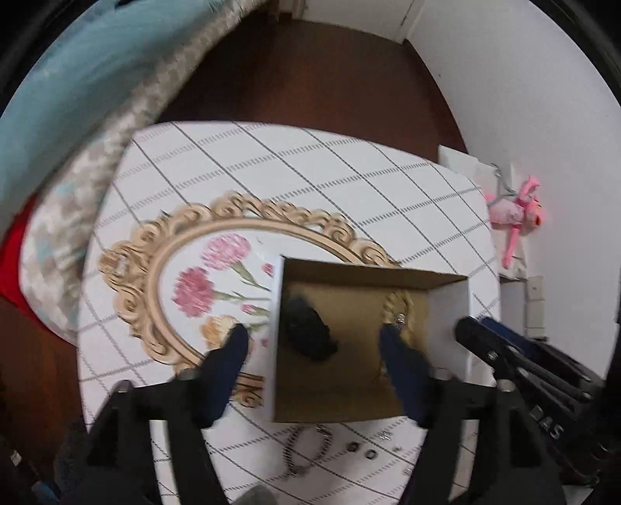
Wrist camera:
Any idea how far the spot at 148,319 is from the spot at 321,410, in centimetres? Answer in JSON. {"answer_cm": 18.7}
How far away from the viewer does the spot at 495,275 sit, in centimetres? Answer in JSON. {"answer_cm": 28.5}
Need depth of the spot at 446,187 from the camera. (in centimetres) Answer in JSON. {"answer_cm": 30.2}
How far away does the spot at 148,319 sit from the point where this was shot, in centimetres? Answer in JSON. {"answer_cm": 19.7}
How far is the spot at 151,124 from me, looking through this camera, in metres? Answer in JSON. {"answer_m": 0.294}
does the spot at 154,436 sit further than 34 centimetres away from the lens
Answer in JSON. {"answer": false}
